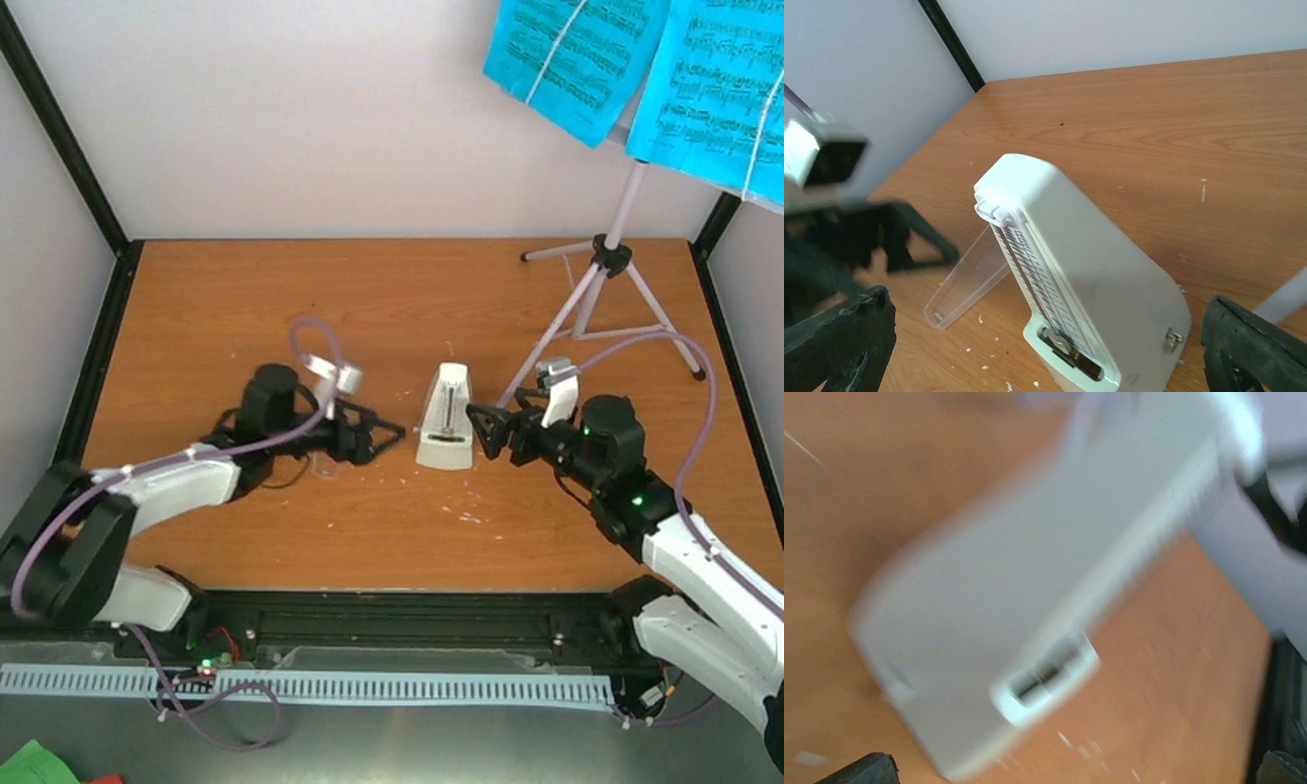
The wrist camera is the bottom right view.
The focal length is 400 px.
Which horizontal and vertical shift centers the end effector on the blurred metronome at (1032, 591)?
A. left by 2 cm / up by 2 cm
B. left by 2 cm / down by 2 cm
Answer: A
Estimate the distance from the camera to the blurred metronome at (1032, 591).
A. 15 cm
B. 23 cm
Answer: A
